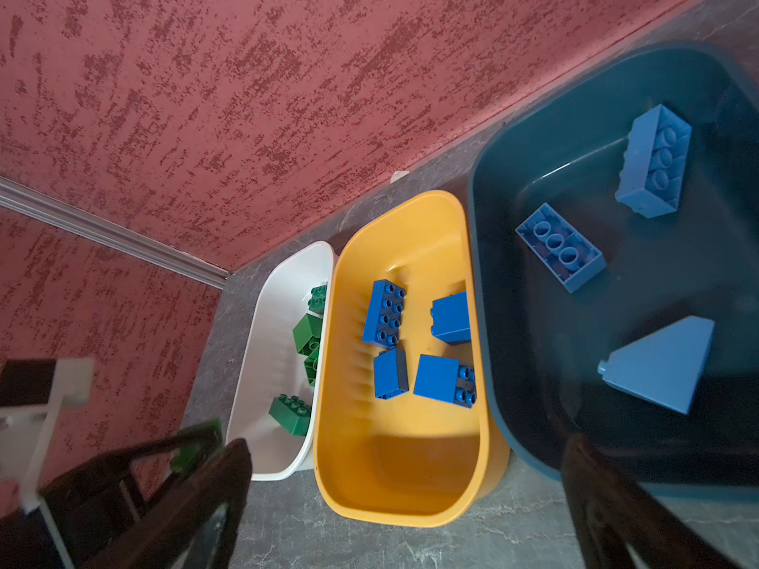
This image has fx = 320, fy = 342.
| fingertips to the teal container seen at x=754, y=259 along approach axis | 4.1 in |
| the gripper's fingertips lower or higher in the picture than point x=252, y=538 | higher |
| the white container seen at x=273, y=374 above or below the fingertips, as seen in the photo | above |
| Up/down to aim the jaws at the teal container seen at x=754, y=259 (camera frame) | up |
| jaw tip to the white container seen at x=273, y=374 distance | 15.0 in |
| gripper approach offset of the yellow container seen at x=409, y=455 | 4.9 in |
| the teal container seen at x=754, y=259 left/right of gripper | right |
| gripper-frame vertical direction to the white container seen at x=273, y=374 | down |
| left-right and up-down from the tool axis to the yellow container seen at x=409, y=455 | 0.3 in to the right and 6.7 in down |
